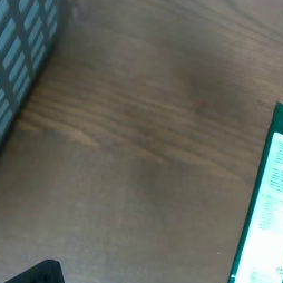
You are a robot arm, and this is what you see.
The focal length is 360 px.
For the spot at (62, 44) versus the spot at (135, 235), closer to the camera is the spot at (135, 235).
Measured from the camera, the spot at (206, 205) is 39.1 cm away.
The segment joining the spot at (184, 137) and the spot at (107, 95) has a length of 9.9 cm.
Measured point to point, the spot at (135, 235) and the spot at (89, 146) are 10.7 cm apart.
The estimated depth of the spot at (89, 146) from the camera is 40.8 cm.
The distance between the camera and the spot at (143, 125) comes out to 41.8 cm.
